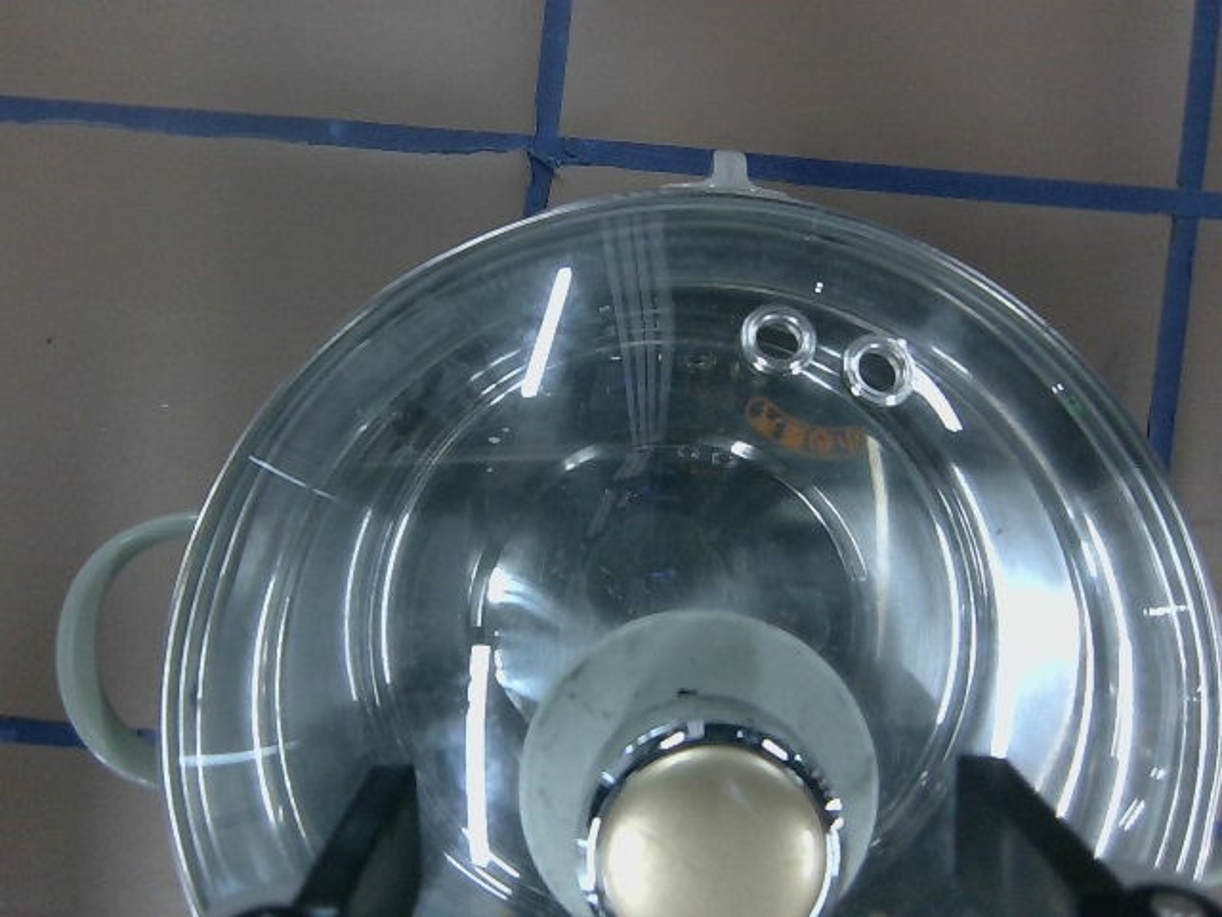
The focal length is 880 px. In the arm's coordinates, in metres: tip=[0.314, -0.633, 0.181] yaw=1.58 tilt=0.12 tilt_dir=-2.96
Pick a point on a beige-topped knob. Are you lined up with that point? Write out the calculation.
Beige-topped knob: pixel (716, 841)
Spot straight below the gripper: (682, 784)
Offset right in the picture ≈ 0.005 m
Offset up in the picture ≈ -0.004 m
Picture right, in the arm's axes = (cos(yaw), sin(yaw)) = (cos(1.58), sin(1.58)) = (-0.009, 1.000)
Picture up, in the arm's axes = (-sin(yaw), cos(yaw)) = (-1.000, -0.009)
Move = offset right · picture right + offset up · picture up = 0.005 · (-0.009, 1.000) + (-0.004) · (-1.000, -0.009) = (0.004, 0.005) m
Target = tip + move = (0.314, -0.633) + (0.004, 0.005) = (0.318, -0.628) m
Distance to move = √(0.004² + 0.005²) = 0.006 m
Lined up (within 0.02 m)? 0.006 < 0.02, so yes
